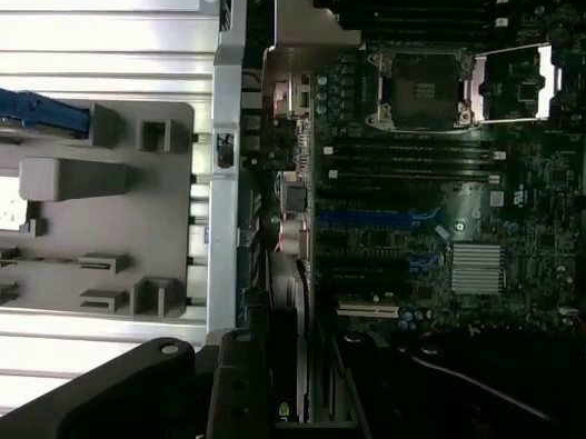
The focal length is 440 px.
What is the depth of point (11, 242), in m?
0.426
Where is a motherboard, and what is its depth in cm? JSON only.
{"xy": [446, 147], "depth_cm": 39.0}
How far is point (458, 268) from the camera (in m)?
0.386
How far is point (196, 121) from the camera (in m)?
0.422
